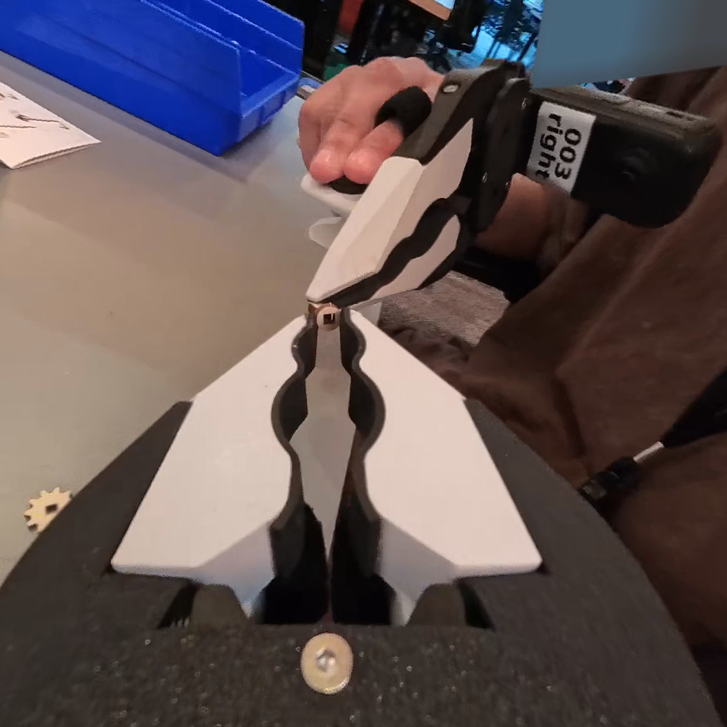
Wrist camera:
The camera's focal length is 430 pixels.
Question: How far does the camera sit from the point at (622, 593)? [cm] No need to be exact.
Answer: I'd say 6 centimetres.

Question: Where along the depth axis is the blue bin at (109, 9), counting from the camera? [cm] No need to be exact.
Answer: It's 35 centimetres away.

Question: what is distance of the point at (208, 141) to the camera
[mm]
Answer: Close to 427 millimetres.

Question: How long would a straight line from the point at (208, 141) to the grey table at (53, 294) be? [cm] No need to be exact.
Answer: ~25 centimetres

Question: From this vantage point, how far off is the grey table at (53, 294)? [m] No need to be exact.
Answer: I'd say 0.25 metres.

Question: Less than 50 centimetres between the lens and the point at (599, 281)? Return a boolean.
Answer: True

